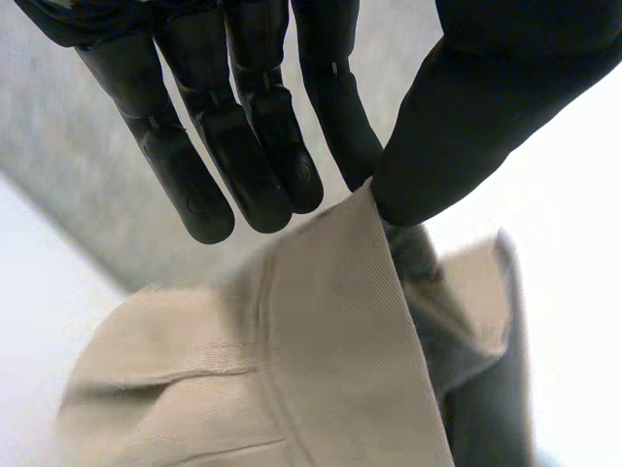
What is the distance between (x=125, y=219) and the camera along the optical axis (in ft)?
1.65

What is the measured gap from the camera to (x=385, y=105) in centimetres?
53.5

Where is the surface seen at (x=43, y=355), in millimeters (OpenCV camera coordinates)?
(-264, 117, 371)

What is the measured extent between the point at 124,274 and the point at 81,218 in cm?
9.2

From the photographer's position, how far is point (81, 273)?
46.8cm

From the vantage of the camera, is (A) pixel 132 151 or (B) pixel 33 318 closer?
(B) pixel 33 318

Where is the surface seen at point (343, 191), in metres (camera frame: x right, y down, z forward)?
(0.045, -0.065, 0.545)

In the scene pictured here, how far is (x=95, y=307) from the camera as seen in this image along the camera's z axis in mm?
455

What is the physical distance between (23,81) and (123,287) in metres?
0.28

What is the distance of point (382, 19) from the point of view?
517 mm

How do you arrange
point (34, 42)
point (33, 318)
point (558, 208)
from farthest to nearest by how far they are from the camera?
point (34, 42), point (33, 318), point (558, 208)

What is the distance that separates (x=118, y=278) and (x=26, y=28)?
32.2 centimetres

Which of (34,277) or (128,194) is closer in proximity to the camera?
(34,277)

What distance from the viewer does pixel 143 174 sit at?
0.50 metres

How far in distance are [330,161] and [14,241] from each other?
15.48 inches

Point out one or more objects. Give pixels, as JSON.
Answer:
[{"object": "beige garment", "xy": [331, 332]}]

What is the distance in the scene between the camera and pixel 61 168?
0.48 meters

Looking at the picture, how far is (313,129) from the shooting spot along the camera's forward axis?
0.52 m
